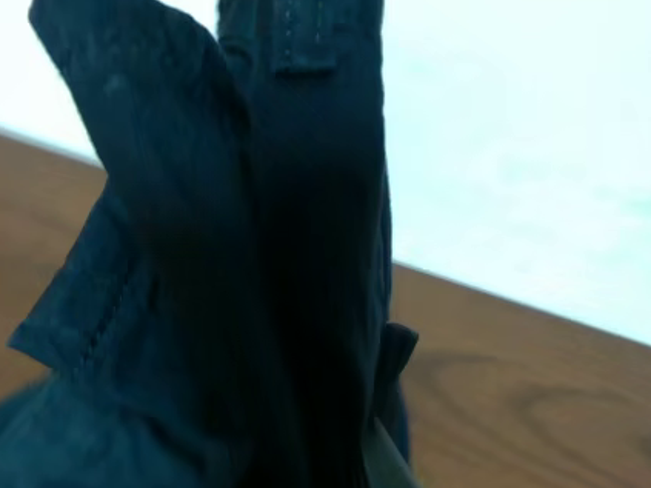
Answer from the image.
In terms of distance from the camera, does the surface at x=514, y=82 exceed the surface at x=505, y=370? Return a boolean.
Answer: False
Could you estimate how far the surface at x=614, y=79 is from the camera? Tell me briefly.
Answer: Roughly 0.303m.
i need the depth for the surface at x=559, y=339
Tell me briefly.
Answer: The camera is 0.444m from the surface at x=559, y=339.
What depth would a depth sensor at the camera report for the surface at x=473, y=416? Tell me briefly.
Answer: 0.384m.
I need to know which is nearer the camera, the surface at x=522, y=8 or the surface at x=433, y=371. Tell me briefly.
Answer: That would be the surface at x=522, y=8.
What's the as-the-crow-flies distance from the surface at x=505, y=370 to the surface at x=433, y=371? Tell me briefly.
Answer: roughly 0.065m
